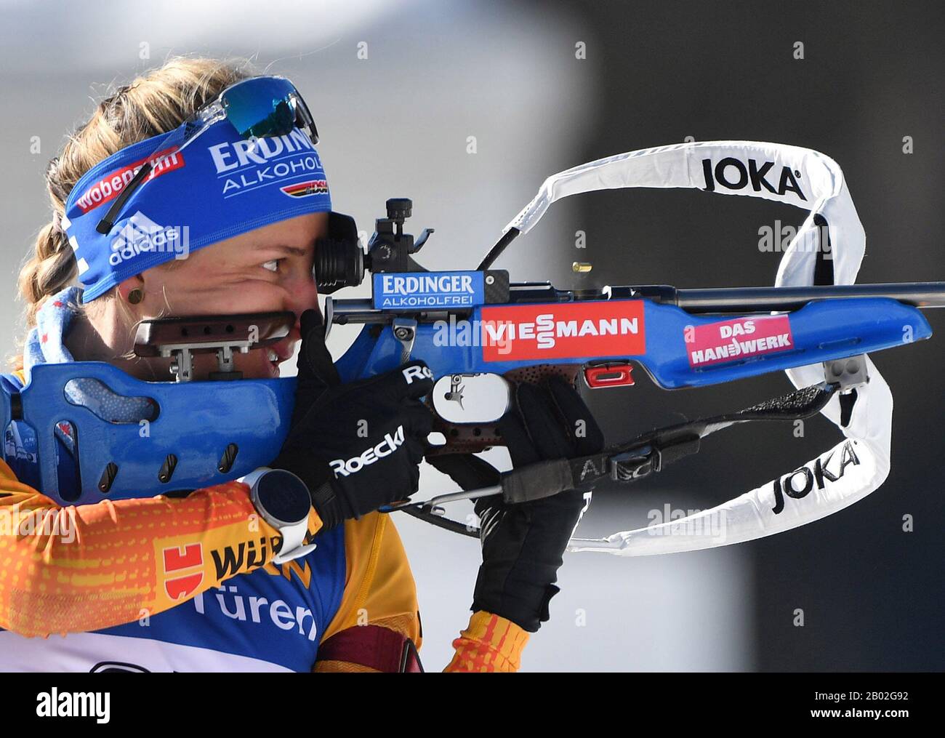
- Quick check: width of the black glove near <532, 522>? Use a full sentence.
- The real width of the black glove near <532, 522> is roughly 9.3 cm.
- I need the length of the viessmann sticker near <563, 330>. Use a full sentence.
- The estimate for the length of the viessmann sticker near <563, 330> is 12.2 cm.
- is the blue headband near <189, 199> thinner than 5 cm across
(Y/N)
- N
